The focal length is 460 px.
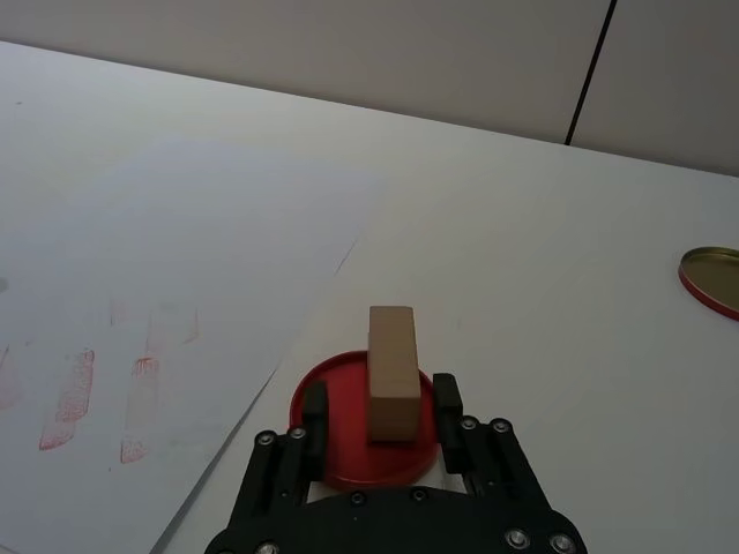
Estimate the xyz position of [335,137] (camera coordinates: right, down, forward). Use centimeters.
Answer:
(-2.8, -12.4, 40.4)

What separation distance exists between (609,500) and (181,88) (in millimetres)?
506

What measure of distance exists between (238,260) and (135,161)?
0.156 meters

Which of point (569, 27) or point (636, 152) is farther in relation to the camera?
point (636, 152)

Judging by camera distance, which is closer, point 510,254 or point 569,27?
point 510,254

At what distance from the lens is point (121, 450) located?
184 mm

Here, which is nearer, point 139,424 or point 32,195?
point 139,424

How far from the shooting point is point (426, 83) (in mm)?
425

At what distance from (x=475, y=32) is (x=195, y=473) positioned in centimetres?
38.6

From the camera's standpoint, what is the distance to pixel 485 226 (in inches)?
12.34

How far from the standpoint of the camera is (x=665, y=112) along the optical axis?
0.370 meters

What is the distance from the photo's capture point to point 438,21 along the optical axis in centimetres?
38.8

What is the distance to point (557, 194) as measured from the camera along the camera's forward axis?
348 mm

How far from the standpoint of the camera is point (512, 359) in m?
0.231

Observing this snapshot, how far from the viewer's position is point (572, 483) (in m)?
0.184

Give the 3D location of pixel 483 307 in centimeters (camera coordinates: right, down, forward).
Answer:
(6.6, 1.7, 25.7)

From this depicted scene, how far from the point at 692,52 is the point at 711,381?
0.260 metres
